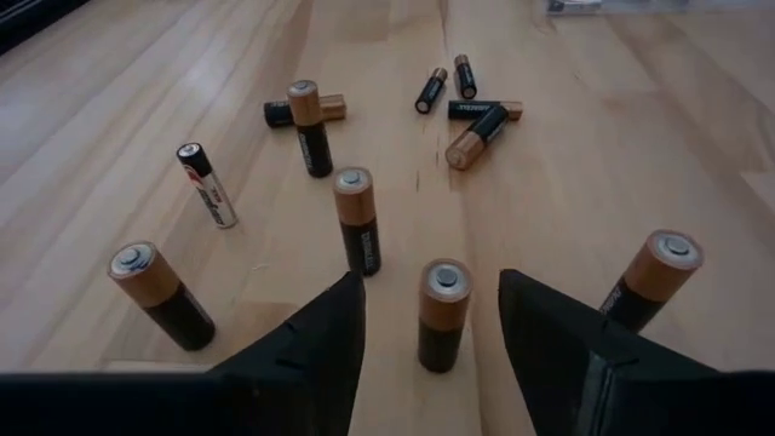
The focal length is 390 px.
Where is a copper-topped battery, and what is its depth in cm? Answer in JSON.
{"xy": [443, 311], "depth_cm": 10.3}
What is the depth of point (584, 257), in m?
0.165
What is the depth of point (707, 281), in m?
0.153
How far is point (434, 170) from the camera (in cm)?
20.7
